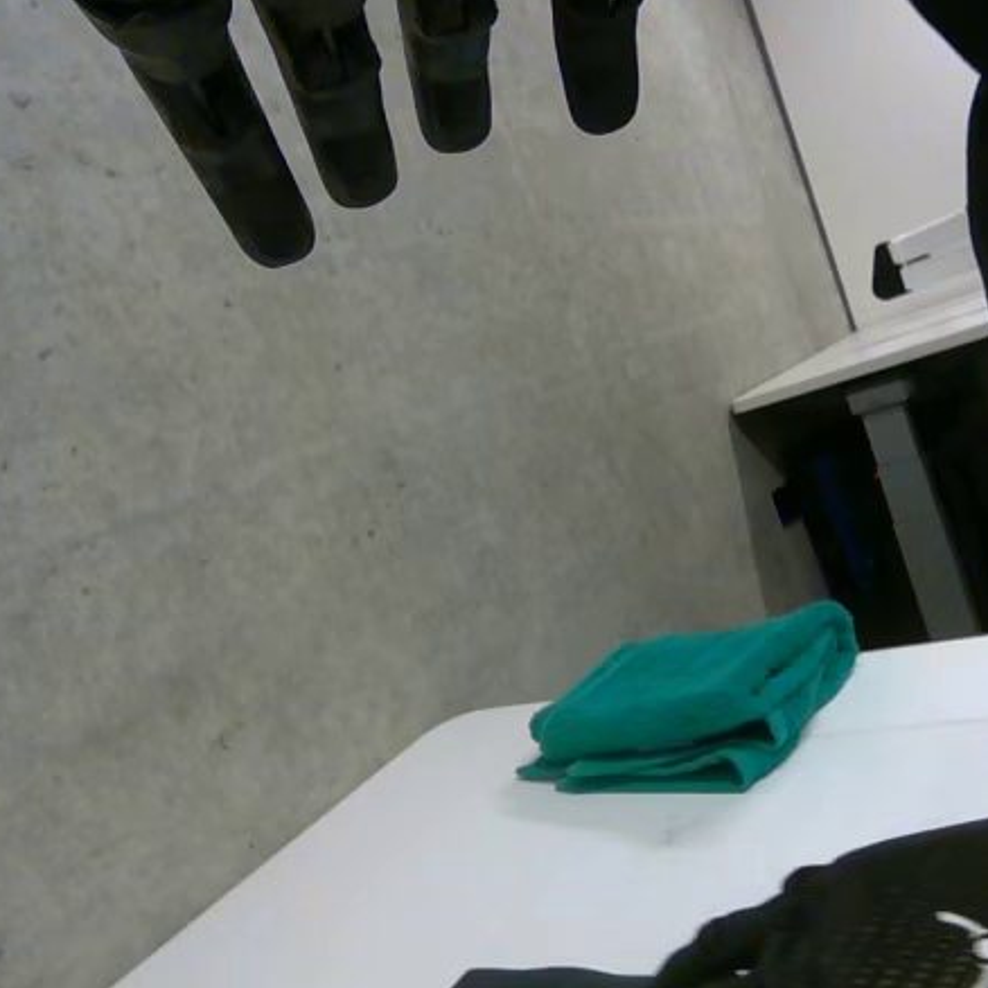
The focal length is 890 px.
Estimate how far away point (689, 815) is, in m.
0.554
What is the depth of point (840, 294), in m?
2.645
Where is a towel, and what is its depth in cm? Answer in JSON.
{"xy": [677, 711], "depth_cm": 58.5}
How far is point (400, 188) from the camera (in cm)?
107.5
